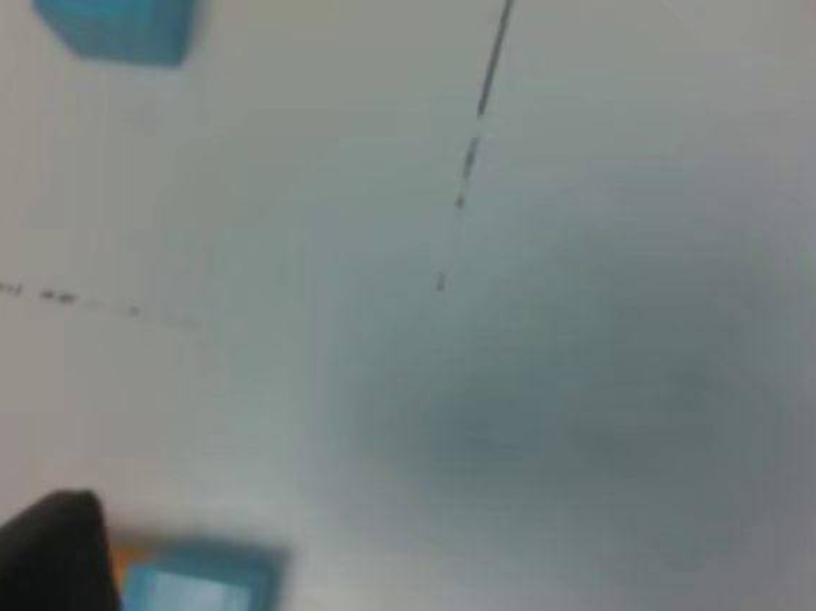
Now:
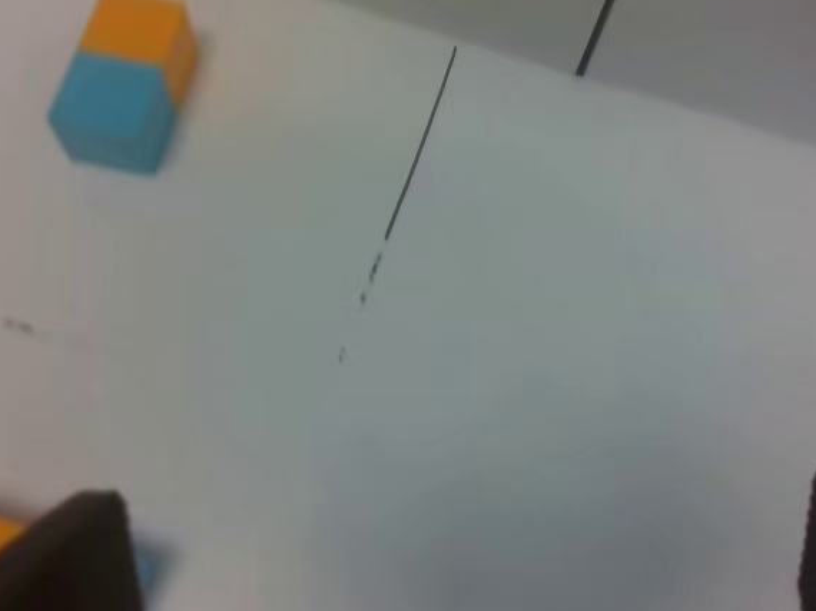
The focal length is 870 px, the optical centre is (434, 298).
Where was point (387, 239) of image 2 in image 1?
[481, 115]
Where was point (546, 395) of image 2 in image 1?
[704, 301]
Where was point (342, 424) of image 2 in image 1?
[454, 362]
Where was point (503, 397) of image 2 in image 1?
[649, 308]
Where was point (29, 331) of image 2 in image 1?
[67, 284]
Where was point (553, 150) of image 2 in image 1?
out of view
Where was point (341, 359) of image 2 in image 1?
[442, 281]
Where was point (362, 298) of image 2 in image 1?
[459, 201]
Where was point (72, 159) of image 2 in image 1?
[77, 57]
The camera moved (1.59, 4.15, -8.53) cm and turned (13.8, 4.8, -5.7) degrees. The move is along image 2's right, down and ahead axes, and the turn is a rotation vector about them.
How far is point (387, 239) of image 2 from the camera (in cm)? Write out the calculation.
Same point in image 1: (481, 115)
Lens distortion: small
With the camera's turn undone = (481, 115) rotated by (-13.8, -4.8, 5.7) degrees = (415, 329)
Shift in y = 329 - 239 = 90 px
Pixels from centre = 329 - 298 = 31 px
Depth = (focal length · move down - pixels from centre · move ahead) / shift = (870 · 4.15 - 31 · (-8.53)) / 90 = (3610.5 - (-264.43)) / 90 = 3874.93 / 90 = 43.1 cm
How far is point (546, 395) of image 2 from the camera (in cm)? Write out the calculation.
Same point in image 1: (704, 301)
Lens distortion: small
With the camera's turn undone = (704, 301) rotated by (-13.8, -4.8, 5.7) degrees = (621, 536)
Shift in y = 536 - 395 = 141 px
Pixels from centre = 536 - 298 = 238 px
Depth = (focal length · move down - pixels from centre · move ahead) / shift = (870 · 4.15 - 238 · (-8.53)) / 141 = (3610.5 - (-2030.14)) / 141 = 5640.64 / 141 = 40.0 cm
